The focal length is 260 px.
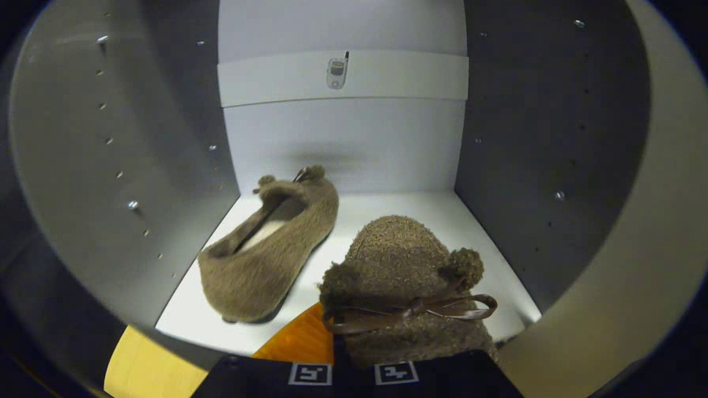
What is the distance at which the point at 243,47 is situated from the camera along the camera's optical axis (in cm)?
25.8

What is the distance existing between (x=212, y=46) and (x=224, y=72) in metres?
0.049

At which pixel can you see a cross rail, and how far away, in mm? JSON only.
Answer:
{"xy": [395, 76], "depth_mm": 283}

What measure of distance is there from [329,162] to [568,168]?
0.287 metres

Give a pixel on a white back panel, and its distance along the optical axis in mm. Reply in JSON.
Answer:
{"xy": [344, 137], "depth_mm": 331}

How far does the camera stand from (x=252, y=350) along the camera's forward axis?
0.501 feet

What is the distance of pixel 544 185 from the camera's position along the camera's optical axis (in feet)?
0.559

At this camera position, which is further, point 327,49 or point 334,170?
point 334,170

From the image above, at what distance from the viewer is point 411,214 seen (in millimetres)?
321

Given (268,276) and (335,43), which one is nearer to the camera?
(268,276)

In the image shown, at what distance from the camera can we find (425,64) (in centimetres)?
27.2

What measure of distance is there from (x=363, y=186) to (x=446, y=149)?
0.438 ft

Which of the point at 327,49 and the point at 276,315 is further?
the point at 327,49

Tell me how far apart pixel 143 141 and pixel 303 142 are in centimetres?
20.7

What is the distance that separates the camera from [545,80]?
0.466 feet

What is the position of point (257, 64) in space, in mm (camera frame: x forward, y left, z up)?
(272, 123, 196)

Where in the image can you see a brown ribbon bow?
(407, 311)

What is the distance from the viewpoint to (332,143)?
336 millimetres

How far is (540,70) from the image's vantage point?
144mm

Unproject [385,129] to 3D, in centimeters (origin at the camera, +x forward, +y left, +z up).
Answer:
(32.5, -4.1, 10.3)

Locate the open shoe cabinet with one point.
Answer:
[103,153]
